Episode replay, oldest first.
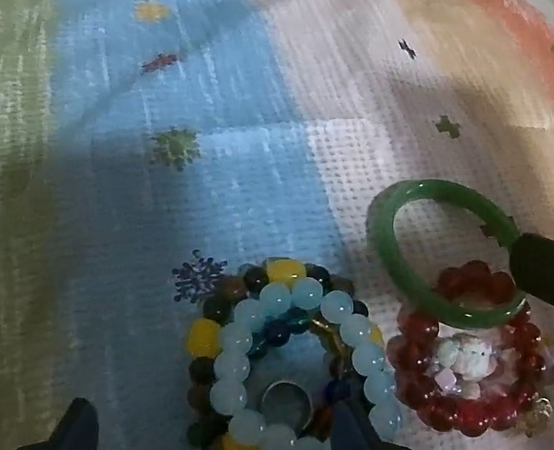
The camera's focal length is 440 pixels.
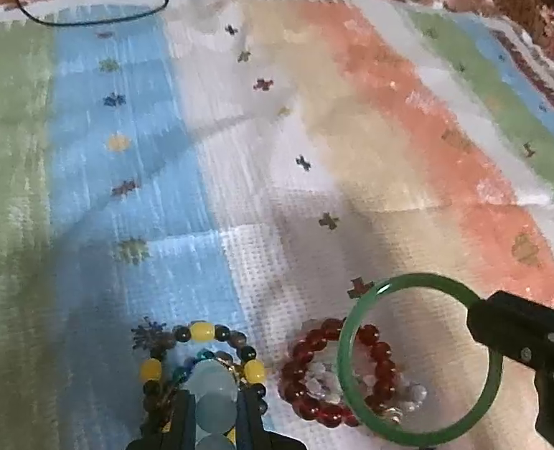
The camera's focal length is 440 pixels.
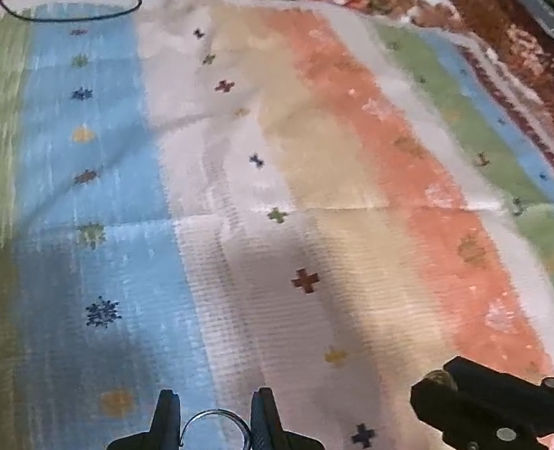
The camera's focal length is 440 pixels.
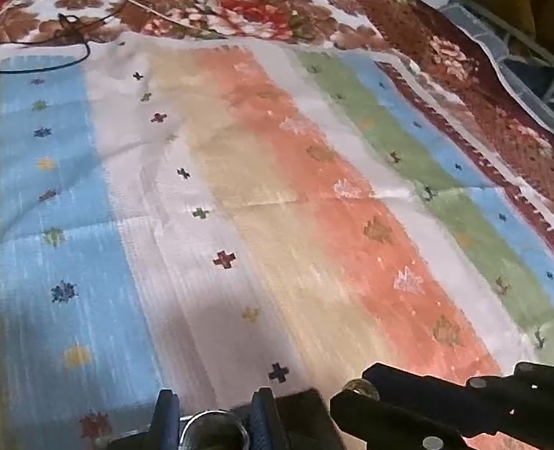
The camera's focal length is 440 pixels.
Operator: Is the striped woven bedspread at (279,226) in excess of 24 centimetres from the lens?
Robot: Yep
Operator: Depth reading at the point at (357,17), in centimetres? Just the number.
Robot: 97.7
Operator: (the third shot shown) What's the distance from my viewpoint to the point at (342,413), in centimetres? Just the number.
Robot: 26.0
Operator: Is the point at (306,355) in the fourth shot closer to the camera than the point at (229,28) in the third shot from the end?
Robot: Yep
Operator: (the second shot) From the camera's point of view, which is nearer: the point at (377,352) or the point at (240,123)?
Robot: point at (377,352)
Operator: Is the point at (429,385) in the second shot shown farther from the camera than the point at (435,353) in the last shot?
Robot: Nope
